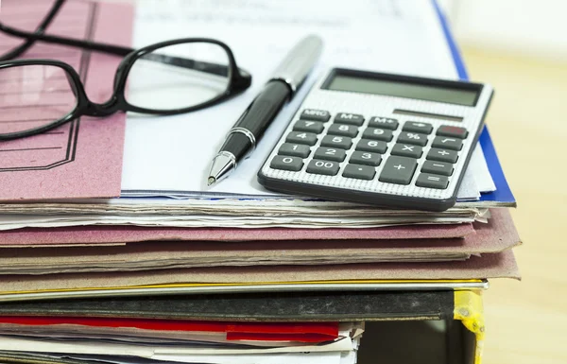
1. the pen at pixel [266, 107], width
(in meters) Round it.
0.01 metres or so.
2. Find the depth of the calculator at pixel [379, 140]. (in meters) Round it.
0.46 metres or so.
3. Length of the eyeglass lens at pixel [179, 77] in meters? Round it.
It measures roughly 0.05 metres.
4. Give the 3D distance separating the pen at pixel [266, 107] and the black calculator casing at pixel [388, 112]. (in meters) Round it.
Around 0.05 metres, point to point.
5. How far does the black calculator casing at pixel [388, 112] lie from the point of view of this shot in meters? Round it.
It's roughly 0.48 metres from the lens.
